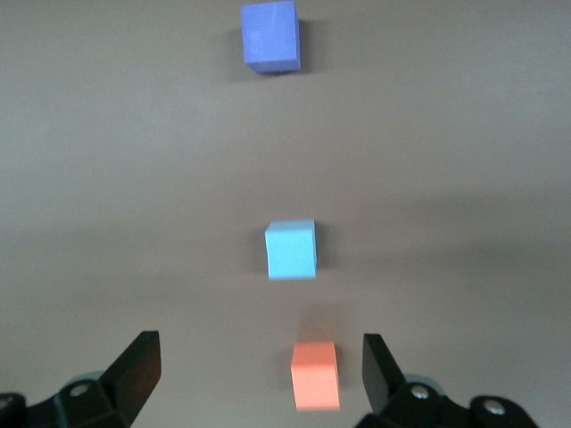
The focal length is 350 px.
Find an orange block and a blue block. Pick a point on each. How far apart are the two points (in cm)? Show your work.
Orange block: pixel (314, 375), depth: about 46.9 cm
Blue block: pixel (292, 249), depth: about 42.3 cm
Difference across the image: about 18.1 cm
Depth difference = 46.9 - 42.3 = 4.6 cm
Distance = sqrt(difference across the image^2 + depth difference^2) = sqrt(18.1^2 + 4.6^2) = 18.7 cm
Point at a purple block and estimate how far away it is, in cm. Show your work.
Location: (269, 37)
Edges: (243, 40), (299, 35)
Size in the image = sqrt((299 - 243)^2 + (40 - 35)^2) = 56 px
Actual size: about 6.2 cm
Depth = focal length * actual size / size in the image = 350 * 6.2 / 56 = 38.8 cm
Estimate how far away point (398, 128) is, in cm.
44.4
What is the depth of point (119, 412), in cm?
11.4
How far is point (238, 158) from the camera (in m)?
0.473
